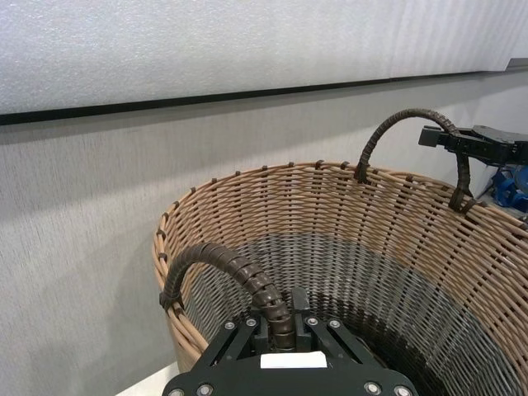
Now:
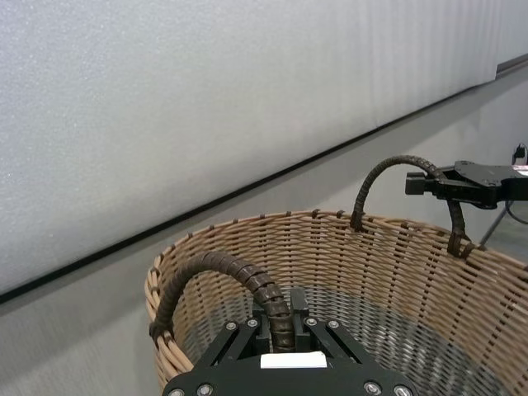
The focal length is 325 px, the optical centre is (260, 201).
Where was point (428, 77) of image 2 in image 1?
[450, 43]
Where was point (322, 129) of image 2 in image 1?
[338, 57]
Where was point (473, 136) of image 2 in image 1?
[466, 125]
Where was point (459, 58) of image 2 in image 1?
[483, 35]
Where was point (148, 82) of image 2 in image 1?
out of view
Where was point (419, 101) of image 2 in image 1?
[434, 66]
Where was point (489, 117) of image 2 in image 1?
[485, 111]
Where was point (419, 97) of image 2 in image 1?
[435, 62]
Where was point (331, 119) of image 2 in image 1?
[349, 49]
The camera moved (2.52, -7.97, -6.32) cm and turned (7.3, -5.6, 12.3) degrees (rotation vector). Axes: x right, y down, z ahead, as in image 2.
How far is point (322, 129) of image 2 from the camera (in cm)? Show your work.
In image 1: (338, 57)
Lens distortion: small
With the camera's turn undone = (338, 57) rotated by (-7.3, 5.6, -12.3) degrees = (340, 85)
Shift in y = 85 - 129 = -44 px
Pixels from centre = 85 - 201 = -116 px
Depth = (focal length * move down - pixels from centre * move ahead) / shift = (325 * (-7.97) - (-116) * (-6.32)) / (-44) = (-2590.25 - 733.12) / (-44) = -3323.37 / (-44) = 75.5 cm
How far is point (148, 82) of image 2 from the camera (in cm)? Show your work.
In image 1: out of view, so can't triangulate
Depth by eye: about 46.5 cm
